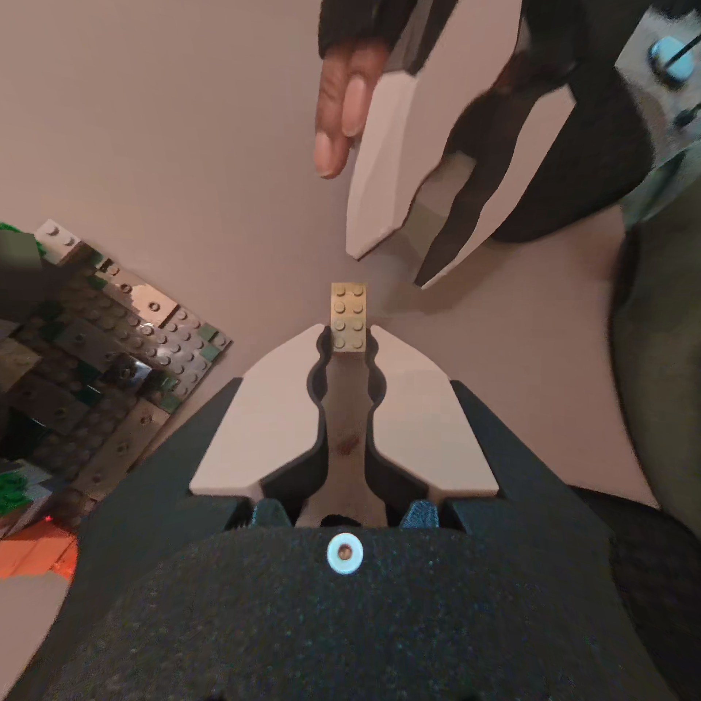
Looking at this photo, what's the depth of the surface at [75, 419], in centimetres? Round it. Approx. 14 centimetres.
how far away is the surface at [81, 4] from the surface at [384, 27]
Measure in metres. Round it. Approx. 0.21 metres.
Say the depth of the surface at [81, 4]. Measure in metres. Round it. Approx. 0.17 metres.
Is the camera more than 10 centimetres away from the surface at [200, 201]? Yes.
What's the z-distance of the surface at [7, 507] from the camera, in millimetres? Approx. 106 millimetres.
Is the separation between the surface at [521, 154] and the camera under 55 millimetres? No.
